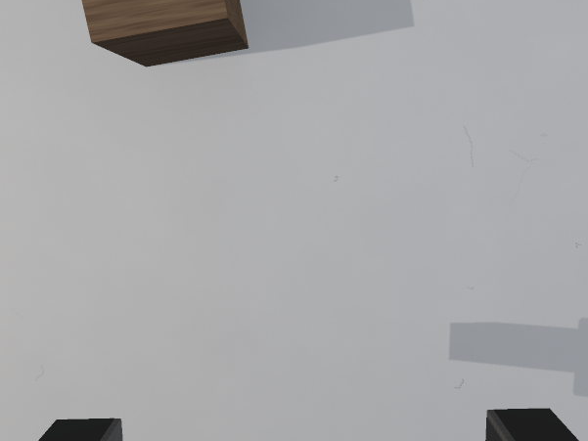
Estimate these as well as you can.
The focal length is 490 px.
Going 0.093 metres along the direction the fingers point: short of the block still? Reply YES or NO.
NO
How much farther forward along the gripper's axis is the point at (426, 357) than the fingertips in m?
0.080
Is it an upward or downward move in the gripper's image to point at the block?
up
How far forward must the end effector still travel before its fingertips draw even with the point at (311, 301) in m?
0.082
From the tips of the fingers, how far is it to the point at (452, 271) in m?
0.101
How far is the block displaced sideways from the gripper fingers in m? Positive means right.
-0.039
